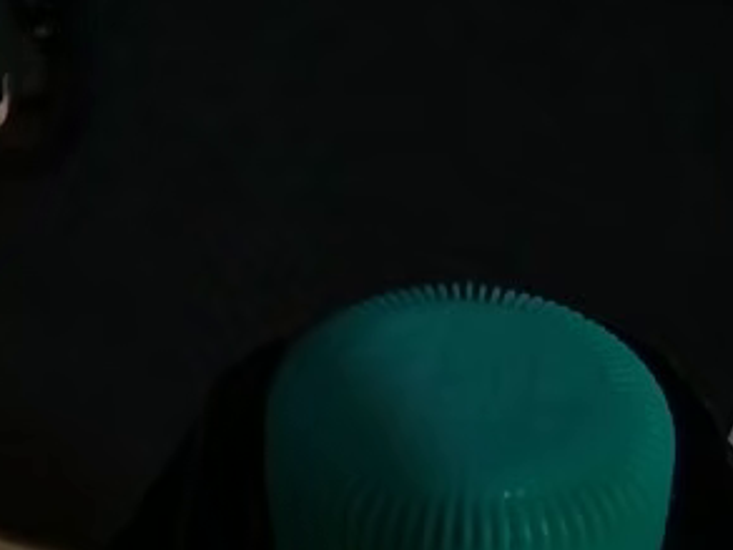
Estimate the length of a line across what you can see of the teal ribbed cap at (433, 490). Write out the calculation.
Real span ≈ 2.7 cm
Endpoints: (269, 490), (668, 490)
Apparent span = 668 - 269 = 399 px
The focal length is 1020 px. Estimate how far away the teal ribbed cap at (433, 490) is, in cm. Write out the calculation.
Depth = focal length · real span / apparent span = 1020 · 2.7 / 399 = 6.9 cm
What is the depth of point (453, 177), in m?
0.626
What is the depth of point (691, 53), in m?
0.626
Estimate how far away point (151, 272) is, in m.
0.620
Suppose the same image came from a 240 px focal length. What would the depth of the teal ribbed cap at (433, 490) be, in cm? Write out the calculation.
Depth = focal length · real span / apparent span = 240 · 2.7 / 399 = 1.6 cm
